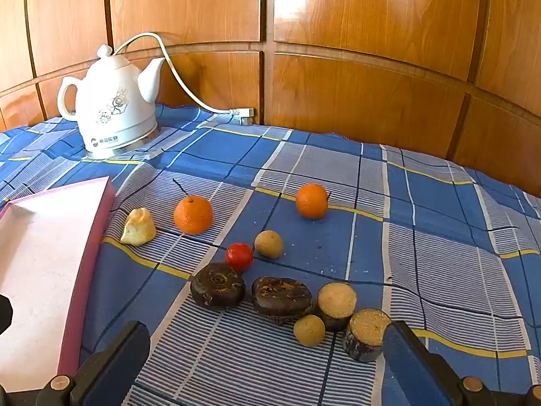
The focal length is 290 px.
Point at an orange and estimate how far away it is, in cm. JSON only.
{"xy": [311, 199], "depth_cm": 30.5}
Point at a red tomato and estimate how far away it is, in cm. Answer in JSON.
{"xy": [239, 256], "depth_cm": 25.1}
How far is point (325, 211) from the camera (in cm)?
32.7
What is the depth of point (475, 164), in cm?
45.0
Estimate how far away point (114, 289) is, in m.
0.220
